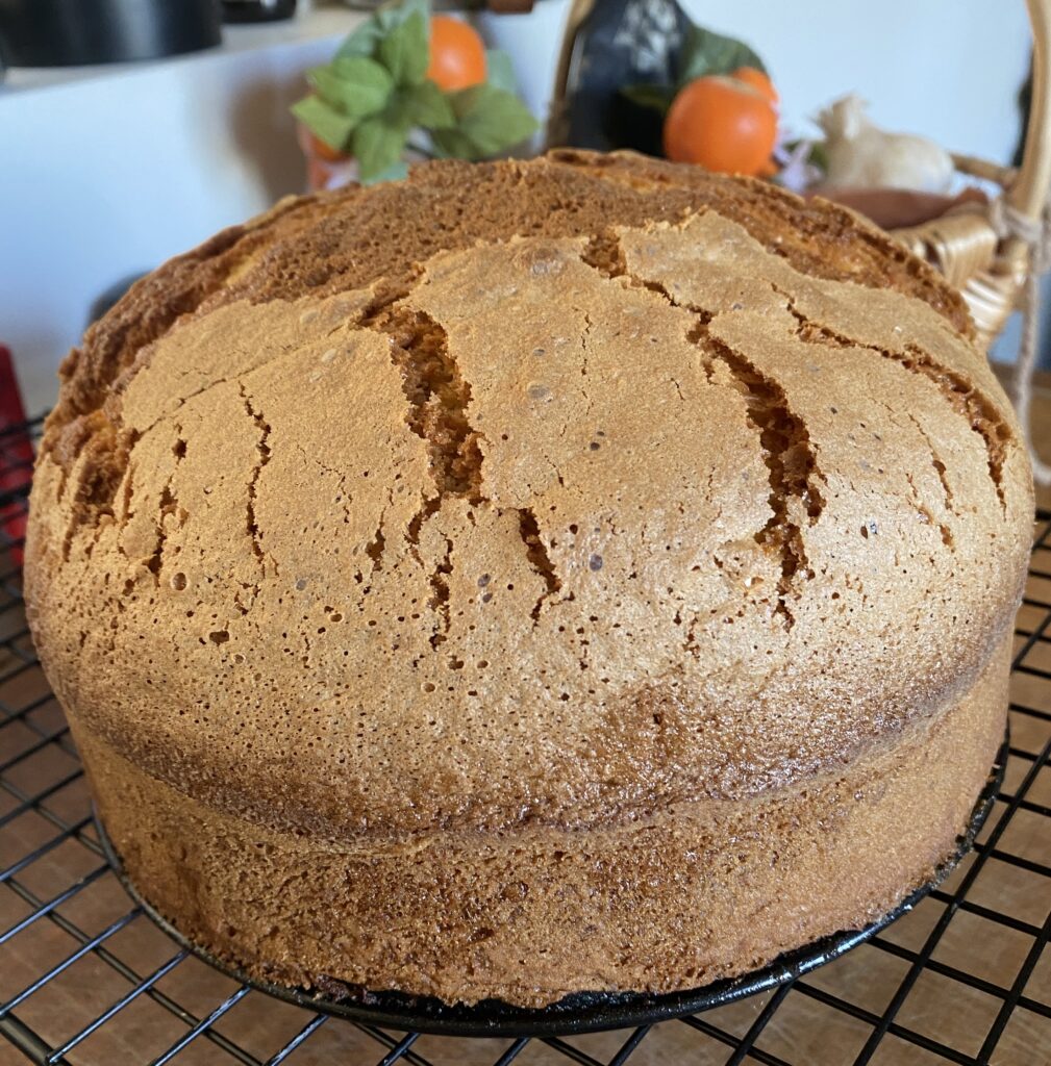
* **deeper of pixel 179,302 and the green leaf at 492,119:** The green leaf at 492,119
* **estimated 3D distance, the orange fruit at 720,126 to the green leaf at 492,119:** 102 millimeters
* **the orange fruit at 720,126 camera distance:** 766 millimeters
* **pixel 329,377–pixel 179,302 distance:** 83 millimeters
* **pixel 329,377 depth (from camera):** 511 millimeters
* **distance pixel 677,779 to pixel 762,366:** 124 millimeters
* **pixel 677,779 depth estimate:** 483 millimeters
* **sensor-to-pixel 762,366 distance:** 507 millimeters
